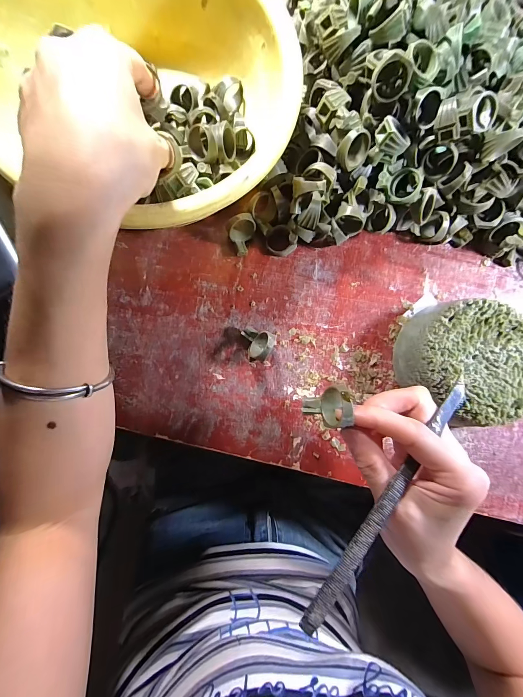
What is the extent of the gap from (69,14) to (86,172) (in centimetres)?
24.3

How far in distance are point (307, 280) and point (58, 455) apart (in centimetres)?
23.0

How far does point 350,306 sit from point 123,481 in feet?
2.797

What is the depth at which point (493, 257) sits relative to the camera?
0.286 meters

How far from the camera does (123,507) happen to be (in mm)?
827

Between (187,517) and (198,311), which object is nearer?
(198,311)

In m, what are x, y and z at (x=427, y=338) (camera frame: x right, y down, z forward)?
(0.134, -0.008, 0.238)

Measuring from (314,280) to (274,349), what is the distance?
0.247 feet

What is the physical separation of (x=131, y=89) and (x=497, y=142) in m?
0.259

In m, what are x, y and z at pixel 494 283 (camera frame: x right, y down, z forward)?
(0.227, -0.063, 0.288)

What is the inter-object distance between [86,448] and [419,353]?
252mm

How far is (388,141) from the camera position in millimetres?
227

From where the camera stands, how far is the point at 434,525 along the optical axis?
16.7 cm

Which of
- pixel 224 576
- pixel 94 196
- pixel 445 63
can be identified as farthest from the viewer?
pixel 224 576

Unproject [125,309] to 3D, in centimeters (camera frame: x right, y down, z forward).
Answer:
(-11.9, -3.4, 25.9)

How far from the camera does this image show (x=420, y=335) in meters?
0.245

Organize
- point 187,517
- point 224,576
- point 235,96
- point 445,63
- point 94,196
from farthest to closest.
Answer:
point 187,517 → point 224,576 → point 235,96 → point 445,63 → point 94,196

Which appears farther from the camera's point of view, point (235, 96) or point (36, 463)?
point (235, 96)

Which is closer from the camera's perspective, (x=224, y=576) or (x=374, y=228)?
(x=374, y=228)

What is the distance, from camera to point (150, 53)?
0.280 metres

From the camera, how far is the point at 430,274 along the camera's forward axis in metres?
0.284

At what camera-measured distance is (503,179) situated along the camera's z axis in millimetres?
243

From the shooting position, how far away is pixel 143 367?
0.255 m
